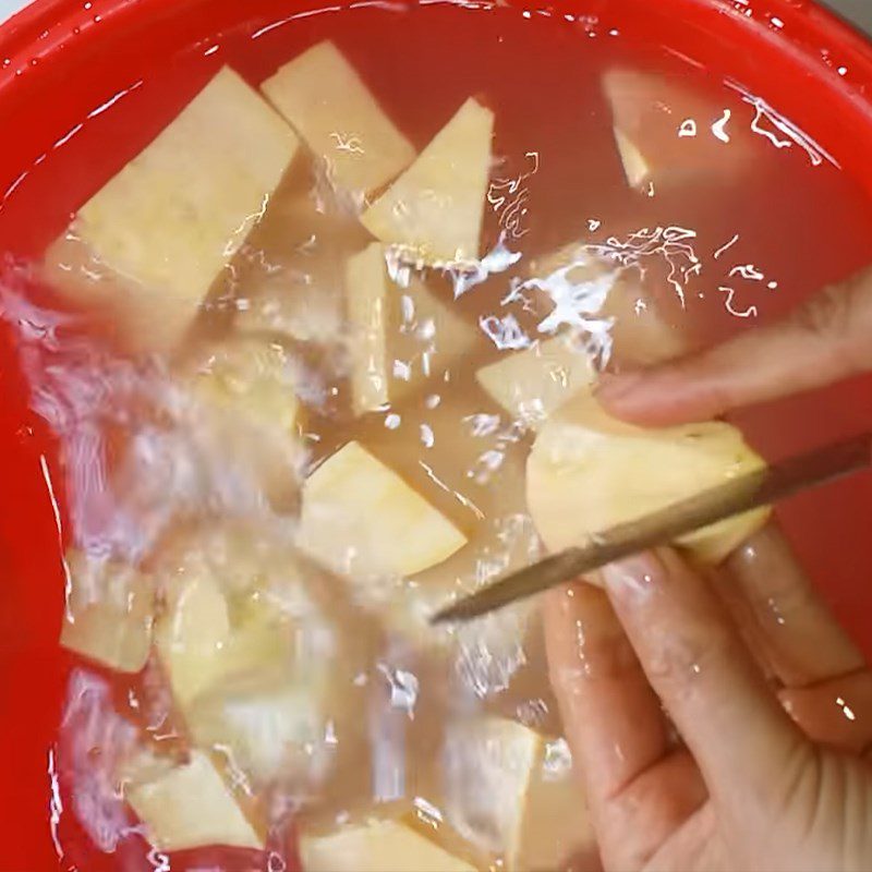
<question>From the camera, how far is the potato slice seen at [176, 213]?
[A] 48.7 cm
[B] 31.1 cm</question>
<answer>[A]</answer>
